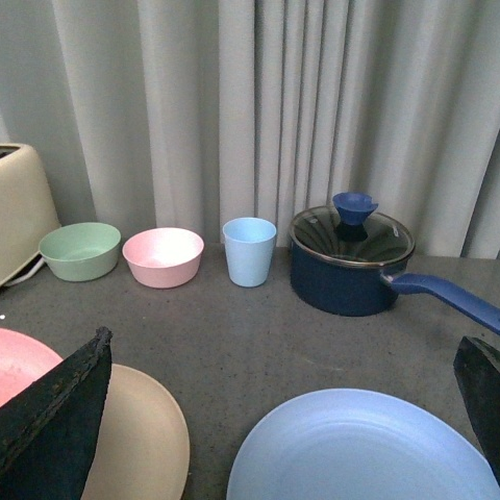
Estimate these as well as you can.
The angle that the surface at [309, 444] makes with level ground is 20 degrees.
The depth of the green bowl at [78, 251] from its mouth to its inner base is 4 cm.
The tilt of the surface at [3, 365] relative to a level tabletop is 60 degrees.
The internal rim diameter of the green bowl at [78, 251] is 11 cm.
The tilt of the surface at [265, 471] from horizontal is 39 degrees.
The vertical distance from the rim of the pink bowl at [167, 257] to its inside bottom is 4 cm.
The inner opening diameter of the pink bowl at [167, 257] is 11 cm.
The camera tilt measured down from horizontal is 30 degrees.
